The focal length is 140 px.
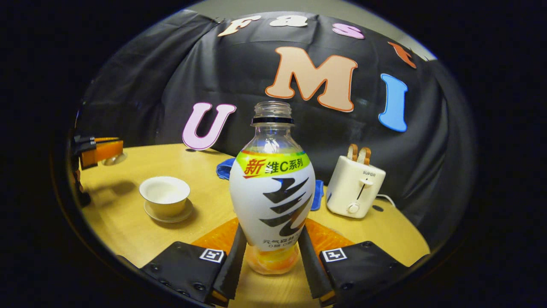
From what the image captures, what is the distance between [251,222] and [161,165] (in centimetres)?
51.2

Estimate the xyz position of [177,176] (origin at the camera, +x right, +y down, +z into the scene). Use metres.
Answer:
(-0.315, 0.071, 0.357)

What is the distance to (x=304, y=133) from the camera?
1.992 feet

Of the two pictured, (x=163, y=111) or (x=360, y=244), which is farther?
(x=163, y=111)

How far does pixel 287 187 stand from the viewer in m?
0.077

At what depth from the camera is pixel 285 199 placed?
77 millimetres

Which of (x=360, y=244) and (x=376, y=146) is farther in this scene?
(x=376, y=146)

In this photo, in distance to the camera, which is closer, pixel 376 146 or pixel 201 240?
pixel 201 240

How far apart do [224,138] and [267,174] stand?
0.734 metres

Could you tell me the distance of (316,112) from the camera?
0.561m

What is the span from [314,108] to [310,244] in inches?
23.40

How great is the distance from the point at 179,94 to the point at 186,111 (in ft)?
0.549

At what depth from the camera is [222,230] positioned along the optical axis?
10.1 centimetres

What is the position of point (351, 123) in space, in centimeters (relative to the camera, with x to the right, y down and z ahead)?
(35.5, -17.7, 54.5)

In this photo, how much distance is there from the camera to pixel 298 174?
0.268 ft

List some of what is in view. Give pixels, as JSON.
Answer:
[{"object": "water bottle", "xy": [272, 192]}]

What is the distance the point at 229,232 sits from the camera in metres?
0.099

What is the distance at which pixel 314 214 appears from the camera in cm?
34.6
